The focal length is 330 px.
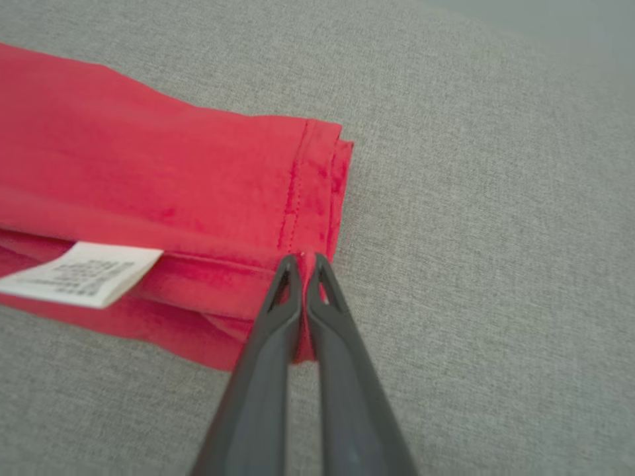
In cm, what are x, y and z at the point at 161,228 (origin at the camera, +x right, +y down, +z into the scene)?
(-6.0, -0.4, 12.2)

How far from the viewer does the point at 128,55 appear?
0.576 feet

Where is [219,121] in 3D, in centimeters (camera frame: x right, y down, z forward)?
(-4.7, -5.6, 15.3)

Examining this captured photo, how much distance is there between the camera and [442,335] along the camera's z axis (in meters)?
0.147

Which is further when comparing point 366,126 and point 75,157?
point 366,126

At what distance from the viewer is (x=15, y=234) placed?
4.42 inches

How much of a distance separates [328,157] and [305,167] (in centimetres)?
1.2

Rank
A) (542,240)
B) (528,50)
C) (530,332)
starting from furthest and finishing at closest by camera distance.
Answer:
(528,50) → (542,240) → (530,332)

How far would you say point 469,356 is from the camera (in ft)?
0.479

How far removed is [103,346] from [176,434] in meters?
0.043

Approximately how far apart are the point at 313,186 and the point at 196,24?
5.86 inches

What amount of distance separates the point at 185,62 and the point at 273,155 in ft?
0.305

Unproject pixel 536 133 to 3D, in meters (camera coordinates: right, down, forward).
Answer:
(0.139, -0.067, 0.217)

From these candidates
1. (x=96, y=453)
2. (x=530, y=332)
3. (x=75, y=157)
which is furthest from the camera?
(x=530, y=332)

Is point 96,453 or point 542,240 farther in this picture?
point 542,240

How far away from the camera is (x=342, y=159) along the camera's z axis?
150 millimetres

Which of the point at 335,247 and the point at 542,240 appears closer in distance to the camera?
the point at 335,247

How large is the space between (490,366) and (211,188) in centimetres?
14.2

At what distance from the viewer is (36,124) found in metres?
0.136

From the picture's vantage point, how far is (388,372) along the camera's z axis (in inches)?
5.35

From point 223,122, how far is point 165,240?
68 mm

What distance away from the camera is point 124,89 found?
0.156 meters

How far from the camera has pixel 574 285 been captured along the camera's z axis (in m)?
0.173
